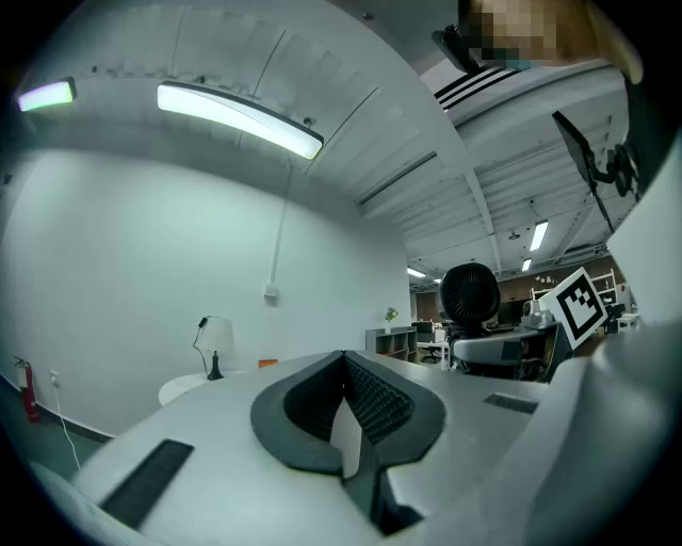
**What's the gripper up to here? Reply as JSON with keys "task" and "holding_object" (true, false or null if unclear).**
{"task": "unclear, no manipulation evident", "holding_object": null}

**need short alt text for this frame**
Fisheye wrist view of a dark gripper in a white-walled room

**Which has the larger distance to the camera, pixel (358, 167) or pixel (362, 197)?**
Pixel (362, 197) is further.

**Is the lamp near (212, 342) out past 0.33 meters from the camera? (yes/no)**
Yes.

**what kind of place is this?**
Open office or lab space

